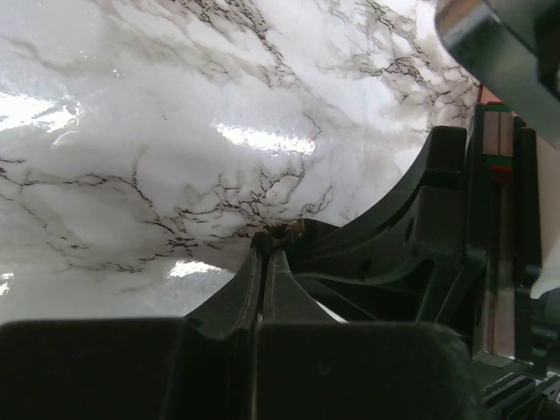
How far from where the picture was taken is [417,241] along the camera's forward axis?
0.285 feet

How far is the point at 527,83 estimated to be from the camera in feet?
0.18

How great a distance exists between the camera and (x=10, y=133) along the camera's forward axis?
12.6 cm

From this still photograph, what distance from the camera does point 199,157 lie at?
0.17m

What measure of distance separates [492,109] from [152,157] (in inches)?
5.31

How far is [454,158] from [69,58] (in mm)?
145

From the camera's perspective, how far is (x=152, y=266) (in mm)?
163

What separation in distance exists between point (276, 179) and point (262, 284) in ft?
0.32

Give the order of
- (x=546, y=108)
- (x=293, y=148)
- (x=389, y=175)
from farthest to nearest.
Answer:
(x=389, y=175) > (x=293, y=148) > (x=546, y=108)

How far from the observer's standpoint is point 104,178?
5.76 inches

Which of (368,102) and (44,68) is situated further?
(368,102)

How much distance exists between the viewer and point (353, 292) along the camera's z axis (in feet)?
0.50

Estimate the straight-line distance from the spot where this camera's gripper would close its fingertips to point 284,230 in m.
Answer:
0.02

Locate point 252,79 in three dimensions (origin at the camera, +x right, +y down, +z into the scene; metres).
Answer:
(-0.016, -0.070, 0.178)

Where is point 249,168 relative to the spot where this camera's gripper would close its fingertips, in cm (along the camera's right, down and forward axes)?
(-1.1, -4.3, 3.6)

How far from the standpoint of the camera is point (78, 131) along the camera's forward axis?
0.14 meters

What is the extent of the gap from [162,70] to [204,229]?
7.7 centimetres

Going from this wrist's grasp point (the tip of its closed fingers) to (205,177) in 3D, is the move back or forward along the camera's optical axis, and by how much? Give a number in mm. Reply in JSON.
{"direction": "forward", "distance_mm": 22}

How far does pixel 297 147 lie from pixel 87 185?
110mm

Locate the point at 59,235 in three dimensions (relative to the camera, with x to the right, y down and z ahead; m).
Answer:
(-0.092, 0.009, 0.140)

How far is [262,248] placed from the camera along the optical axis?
0.474ft

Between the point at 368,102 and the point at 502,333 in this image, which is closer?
the point at 502,333

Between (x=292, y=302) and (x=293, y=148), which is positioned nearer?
(x=292, y=302)

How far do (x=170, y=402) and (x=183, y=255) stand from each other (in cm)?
14.2

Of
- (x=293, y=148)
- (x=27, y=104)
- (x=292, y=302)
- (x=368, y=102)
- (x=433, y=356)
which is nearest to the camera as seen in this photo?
(x=433, y=356)

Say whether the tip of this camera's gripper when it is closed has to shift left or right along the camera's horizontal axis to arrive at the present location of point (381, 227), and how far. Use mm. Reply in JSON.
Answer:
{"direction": "right", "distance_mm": 44}

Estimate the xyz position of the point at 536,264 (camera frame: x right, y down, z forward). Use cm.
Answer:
(5.8, 1.1, 7.7)
